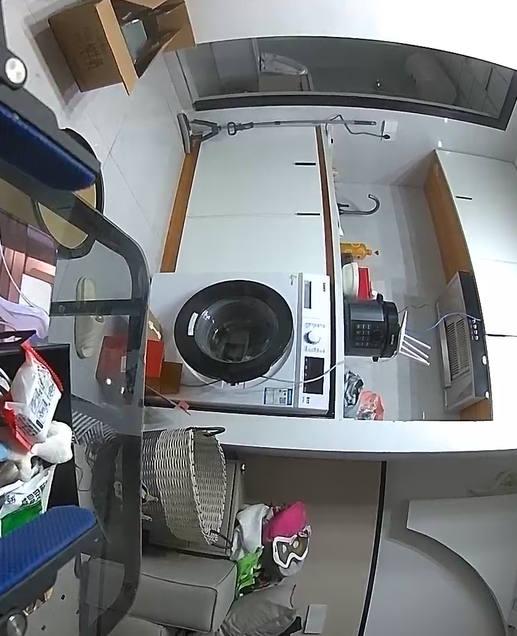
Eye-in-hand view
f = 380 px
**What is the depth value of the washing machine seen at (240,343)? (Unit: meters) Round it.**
about 1.56 m

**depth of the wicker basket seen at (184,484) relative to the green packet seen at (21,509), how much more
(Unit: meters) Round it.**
about 0.86 m

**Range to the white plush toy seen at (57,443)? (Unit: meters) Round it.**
about 0.27 m

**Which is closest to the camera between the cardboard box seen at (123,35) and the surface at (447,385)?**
the cardboard box seen at (123,35)

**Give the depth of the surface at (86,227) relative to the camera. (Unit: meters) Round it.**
about 0.47 m

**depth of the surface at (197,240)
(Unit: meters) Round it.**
about 1.87 m

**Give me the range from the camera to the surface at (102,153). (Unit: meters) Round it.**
about 1.22 m

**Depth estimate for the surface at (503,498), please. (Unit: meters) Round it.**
about 1.59 m

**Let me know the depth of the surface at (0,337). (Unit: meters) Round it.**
about 0.28 m

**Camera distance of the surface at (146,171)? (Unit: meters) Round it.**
about 1.63 m

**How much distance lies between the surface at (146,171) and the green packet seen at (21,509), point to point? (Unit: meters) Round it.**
about 1.67 m

